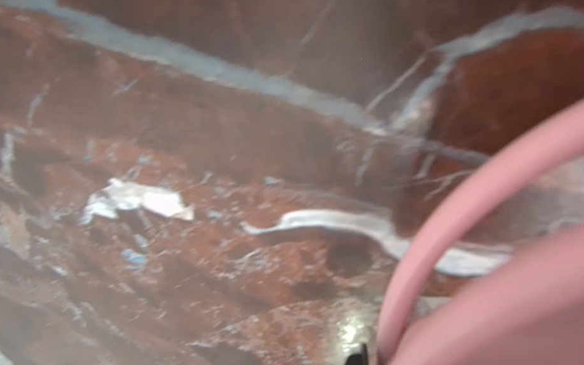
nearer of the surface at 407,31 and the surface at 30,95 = surface at 407,31
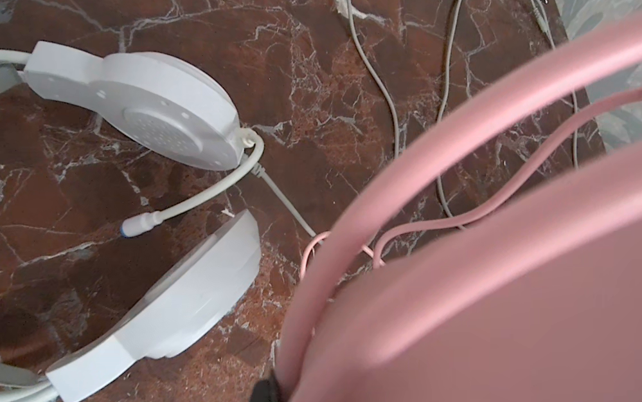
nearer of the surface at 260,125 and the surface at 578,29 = surface at 260,125
